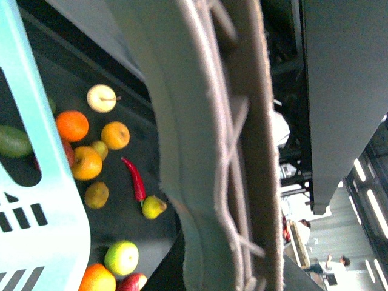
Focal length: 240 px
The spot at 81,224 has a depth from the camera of 21.3 centimeters.
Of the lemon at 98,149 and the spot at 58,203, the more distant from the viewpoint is the lemon at 98,149.
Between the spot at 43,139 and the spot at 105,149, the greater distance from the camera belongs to the spot at 105,149.
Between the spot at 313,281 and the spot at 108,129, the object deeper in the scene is the spot at 108,129.
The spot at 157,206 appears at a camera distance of 72.6 centimeters.
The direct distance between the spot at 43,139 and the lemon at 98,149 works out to 41.8 centimeters.
